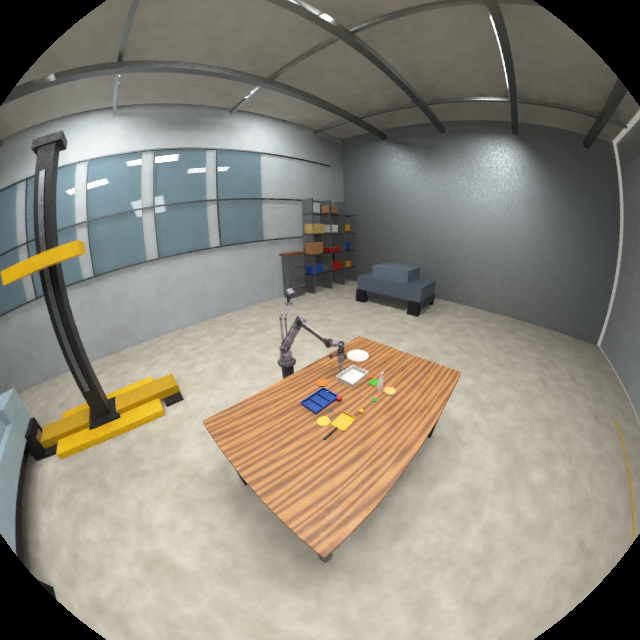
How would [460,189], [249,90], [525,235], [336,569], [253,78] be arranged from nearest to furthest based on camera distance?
[336,569] → [253,78] → [249,90] → [525,235] → [460,189]

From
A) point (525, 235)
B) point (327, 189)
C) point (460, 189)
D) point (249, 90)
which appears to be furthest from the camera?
point (327, 189)

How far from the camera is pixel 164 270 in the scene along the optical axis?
438.9 centimetres

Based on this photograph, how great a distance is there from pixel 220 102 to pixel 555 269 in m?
9.594

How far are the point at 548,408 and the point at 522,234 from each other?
15.389 ft

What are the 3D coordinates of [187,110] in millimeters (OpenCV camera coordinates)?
(-3197, -5055, 3278)

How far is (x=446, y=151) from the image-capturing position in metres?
4.823

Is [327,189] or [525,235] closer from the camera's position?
[525,235]

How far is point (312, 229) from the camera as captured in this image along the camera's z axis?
21.434 feet

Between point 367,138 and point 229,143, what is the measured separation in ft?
15.821

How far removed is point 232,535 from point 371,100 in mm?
8162

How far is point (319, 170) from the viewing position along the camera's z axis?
22.190ft

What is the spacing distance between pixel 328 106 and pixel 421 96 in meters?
2.355

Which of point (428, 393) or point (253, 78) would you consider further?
point (253, 78)

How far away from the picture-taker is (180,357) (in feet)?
12.478

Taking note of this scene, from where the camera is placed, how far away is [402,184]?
20.453ft

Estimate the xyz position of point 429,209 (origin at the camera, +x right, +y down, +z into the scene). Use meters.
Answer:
(3.326, -3.356, 5.950)

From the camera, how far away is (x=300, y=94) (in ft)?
10.804

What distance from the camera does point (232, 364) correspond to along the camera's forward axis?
3639 mm

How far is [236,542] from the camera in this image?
1139 millimetres

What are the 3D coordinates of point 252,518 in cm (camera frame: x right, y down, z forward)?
(-56.3, 165.6, 137.5)

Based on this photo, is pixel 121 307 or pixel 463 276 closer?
pixel 121 307

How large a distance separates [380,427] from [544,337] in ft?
19.119
